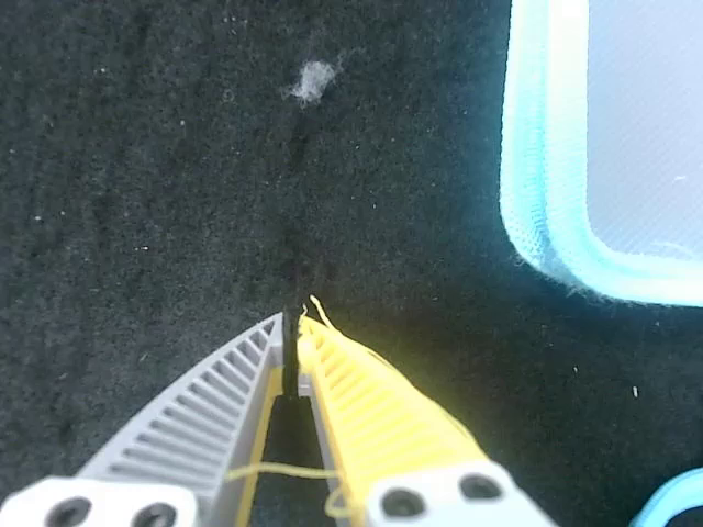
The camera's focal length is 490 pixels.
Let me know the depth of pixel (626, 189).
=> 17.7 cm
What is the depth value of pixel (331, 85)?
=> 18.2 cm
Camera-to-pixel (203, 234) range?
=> 17.4 cm
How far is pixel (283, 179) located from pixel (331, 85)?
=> 3.9 cm
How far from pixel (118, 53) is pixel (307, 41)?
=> 6.8 cm
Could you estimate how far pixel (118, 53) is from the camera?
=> 18.0 cm
